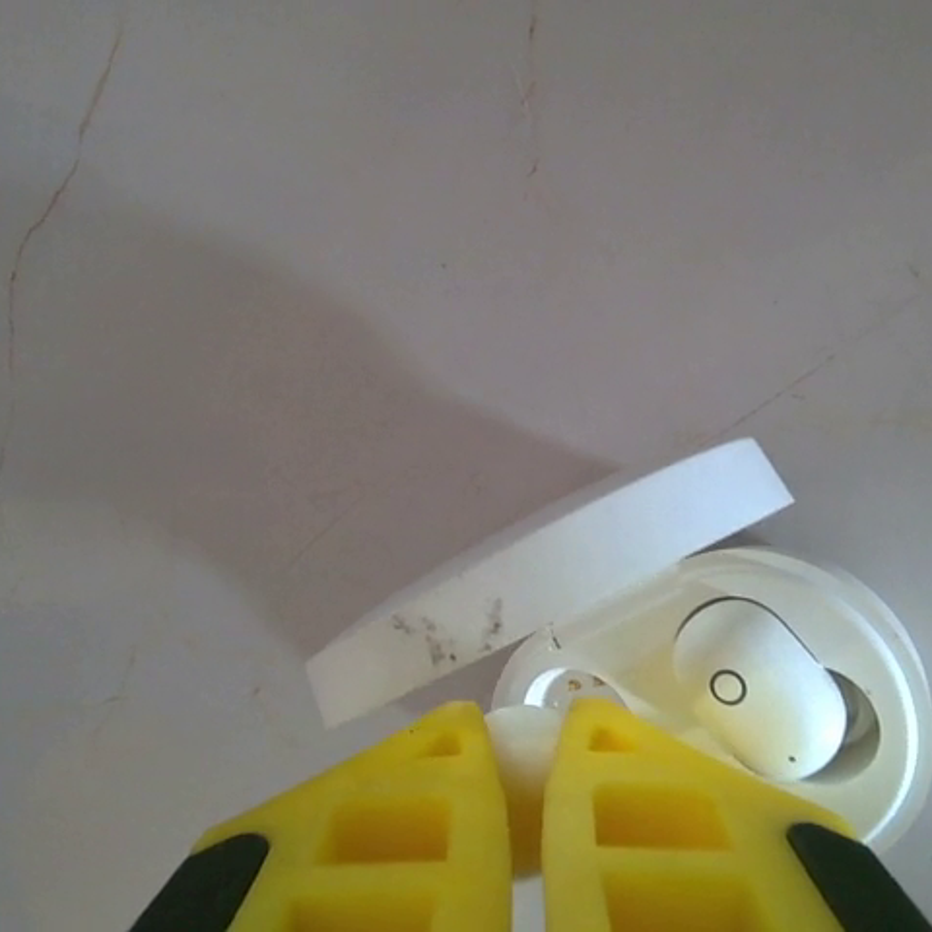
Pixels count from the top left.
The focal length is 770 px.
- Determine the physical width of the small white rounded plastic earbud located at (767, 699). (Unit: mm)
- 15 millimeters.
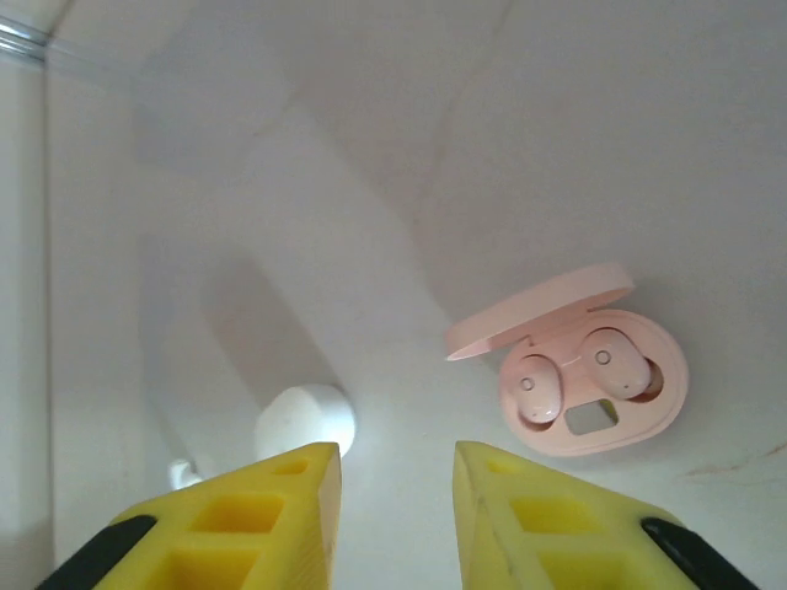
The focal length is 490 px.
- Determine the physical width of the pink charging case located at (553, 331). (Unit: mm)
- 57 millimeters.
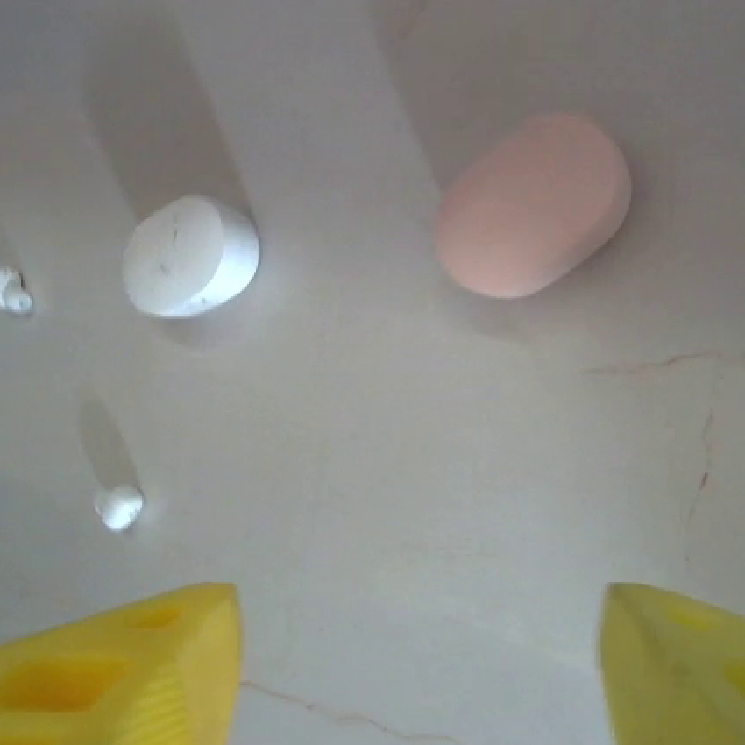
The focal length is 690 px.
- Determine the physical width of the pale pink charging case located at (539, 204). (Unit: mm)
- 59 millimeters.
